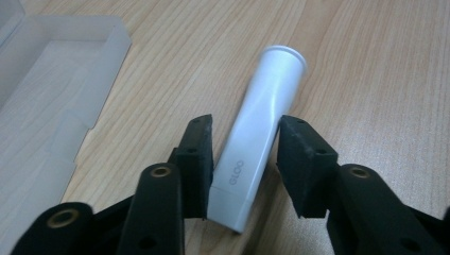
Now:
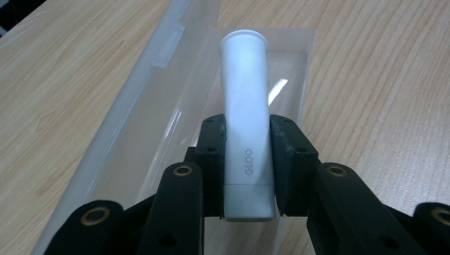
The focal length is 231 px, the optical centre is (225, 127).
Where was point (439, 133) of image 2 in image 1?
[221, 112]
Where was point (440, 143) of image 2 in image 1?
[219, 122]
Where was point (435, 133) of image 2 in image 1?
[218, 113]
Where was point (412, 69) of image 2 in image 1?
[215, 55]
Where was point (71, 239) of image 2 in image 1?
on the gripper
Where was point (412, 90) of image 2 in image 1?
[210, 75]
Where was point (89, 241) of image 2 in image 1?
on the gripper
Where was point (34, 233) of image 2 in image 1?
out of view
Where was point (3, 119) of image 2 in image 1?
out of view
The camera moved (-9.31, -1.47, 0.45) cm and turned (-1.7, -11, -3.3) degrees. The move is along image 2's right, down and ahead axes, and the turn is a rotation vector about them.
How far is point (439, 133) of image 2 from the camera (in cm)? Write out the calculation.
Same point in image 1: (221, 112)
Lens distortion: small
With the camera's turn undone = (221, 112) rotated by (1.7, 11, 3.3) degrees = (267, 106)
Parallax in x = 267 - 439 = -172 px
Pixels from centre = 267 - 225 = 42 px
Depth = (focal length × move right - pixels from centre × move ahead) / parallax = (231 × (-9.31) - 42 × 0.45) / (-172) = (-2150.61 - 18.9) / (-172) = -2169.51 / (-172) = 12.6 cm
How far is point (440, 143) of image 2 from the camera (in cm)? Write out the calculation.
Same point in image 1: (219, 122)
Lens distortion: small
With the camera's turn undone = (219, 122) rotated by (1.7, 11, 3.3) degrees = (264, 116)
Parallax in x = 264 - 440 = -176 px
Pixels from centre = 264 - 225 = 39 px
Depth = (focal length × move right - pixels from centre × move ahead) / parallax = (231 × (-9.31) - 39 × 0.45) / (-176) = (-2150.61 - 17.55) / (-176) = -2168.16 / (-176) = 12.3 cm
